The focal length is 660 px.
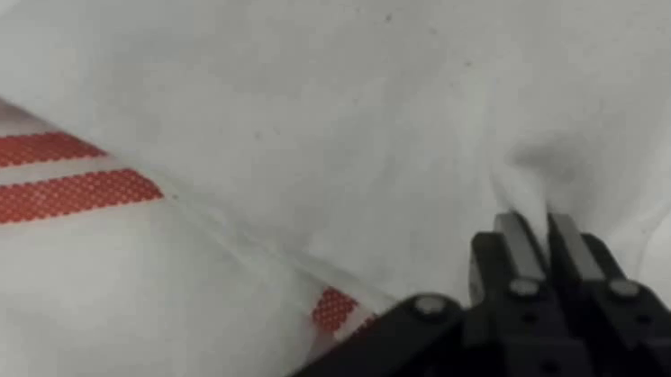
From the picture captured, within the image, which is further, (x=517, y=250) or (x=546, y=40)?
(x=546, y=40)

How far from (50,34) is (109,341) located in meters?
0.079

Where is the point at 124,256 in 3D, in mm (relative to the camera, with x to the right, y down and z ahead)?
(-54, 18, 178)

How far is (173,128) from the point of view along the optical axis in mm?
177

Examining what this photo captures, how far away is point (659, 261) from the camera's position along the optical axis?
0.201 m

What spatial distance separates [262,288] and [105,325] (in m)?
0.040

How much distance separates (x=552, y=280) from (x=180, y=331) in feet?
0.317

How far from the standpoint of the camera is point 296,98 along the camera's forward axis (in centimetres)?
18.0

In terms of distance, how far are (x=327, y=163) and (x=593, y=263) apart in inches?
2.93

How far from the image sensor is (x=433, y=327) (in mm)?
113

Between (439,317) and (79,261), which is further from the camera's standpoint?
(79,261)

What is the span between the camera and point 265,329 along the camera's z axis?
0.183 metres

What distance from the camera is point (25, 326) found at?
0.176m

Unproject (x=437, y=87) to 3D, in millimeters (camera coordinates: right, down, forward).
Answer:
(28, -28, 179)

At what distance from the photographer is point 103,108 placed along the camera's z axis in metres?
0.174

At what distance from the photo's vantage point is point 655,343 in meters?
0.101

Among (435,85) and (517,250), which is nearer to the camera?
(517,250)
